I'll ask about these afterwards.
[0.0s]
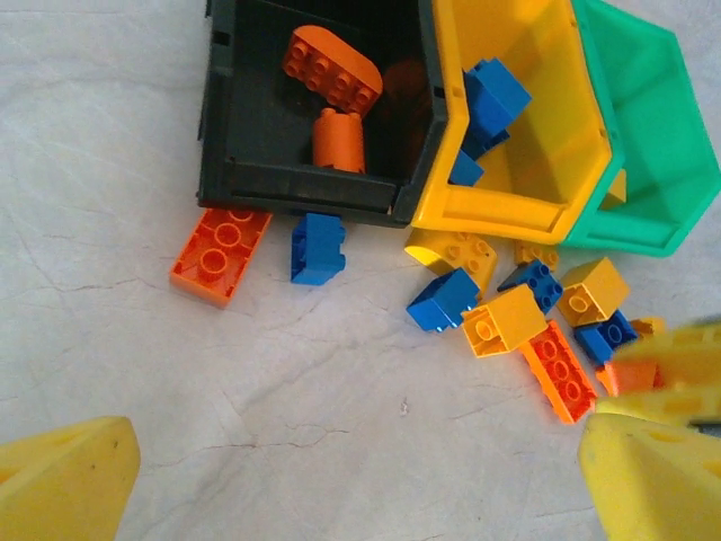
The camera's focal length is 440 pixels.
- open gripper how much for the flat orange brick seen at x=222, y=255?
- 3.2 cm
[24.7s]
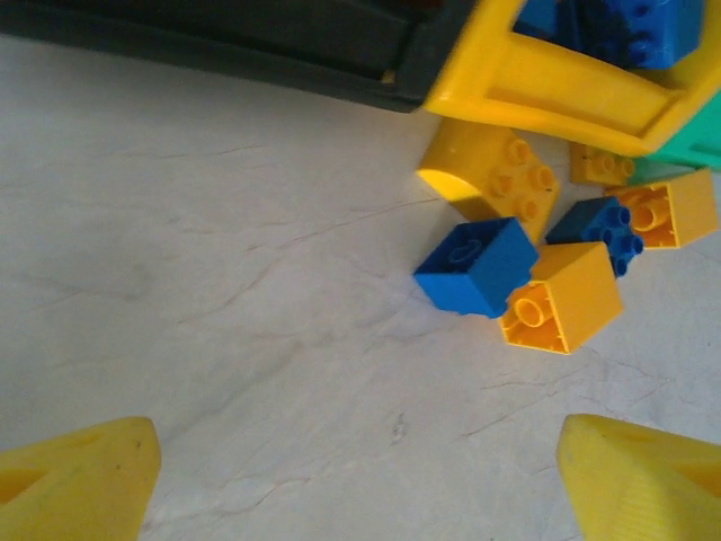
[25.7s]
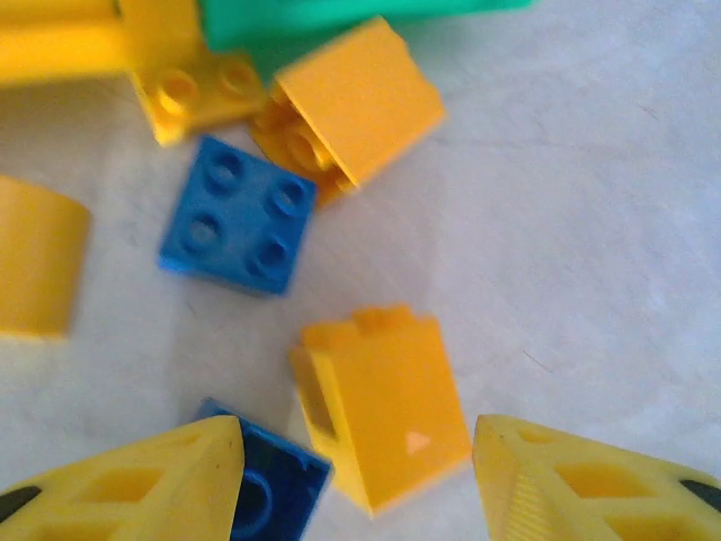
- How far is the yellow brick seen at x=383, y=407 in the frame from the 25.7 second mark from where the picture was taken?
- 10.5 cm
